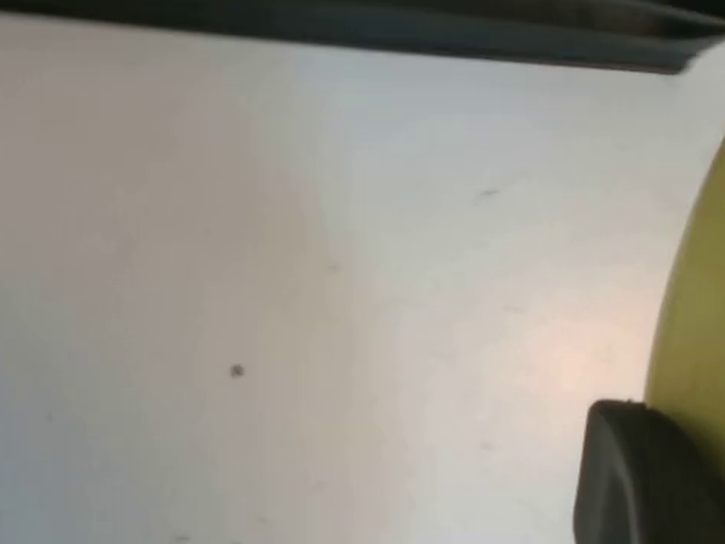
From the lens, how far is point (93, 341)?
0.756ft

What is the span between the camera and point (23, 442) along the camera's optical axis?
21.5 cm

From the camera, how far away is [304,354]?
10.29 inches

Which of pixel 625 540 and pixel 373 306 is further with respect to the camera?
pixel 373 306

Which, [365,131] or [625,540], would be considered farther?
[365,131]

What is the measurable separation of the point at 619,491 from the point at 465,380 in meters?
0.200

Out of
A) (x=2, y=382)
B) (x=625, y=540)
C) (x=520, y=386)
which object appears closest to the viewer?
(x=625, y=540)

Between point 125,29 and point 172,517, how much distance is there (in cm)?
13.6

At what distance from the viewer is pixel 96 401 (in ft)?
0.743

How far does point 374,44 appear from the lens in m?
0.307

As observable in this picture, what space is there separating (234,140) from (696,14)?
0.193 m

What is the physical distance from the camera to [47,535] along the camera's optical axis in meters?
0.212

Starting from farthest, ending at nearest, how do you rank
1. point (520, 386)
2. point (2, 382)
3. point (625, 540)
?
1. point (520, 386)
2. point (2, 382)
3. point (625, 540)

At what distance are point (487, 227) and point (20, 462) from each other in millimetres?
168

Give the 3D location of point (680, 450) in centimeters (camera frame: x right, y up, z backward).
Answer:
(3.3, -1.9, -9.9)

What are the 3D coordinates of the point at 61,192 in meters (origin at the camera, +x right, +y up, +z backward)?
(-0.078, 0.021, -0.236)

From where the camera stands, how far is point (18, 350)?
220 millimetres

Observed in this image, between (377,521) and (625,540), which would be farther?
(377,521)

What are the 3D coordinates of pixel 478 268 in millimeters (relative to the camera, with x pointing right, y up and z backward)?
(38, 1, -305)

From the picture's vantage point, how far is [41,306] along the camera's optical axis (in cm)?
22.5

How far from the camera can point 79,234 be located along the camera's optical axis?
235 mm

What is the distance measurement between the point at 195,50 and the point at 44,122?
2.07 inches
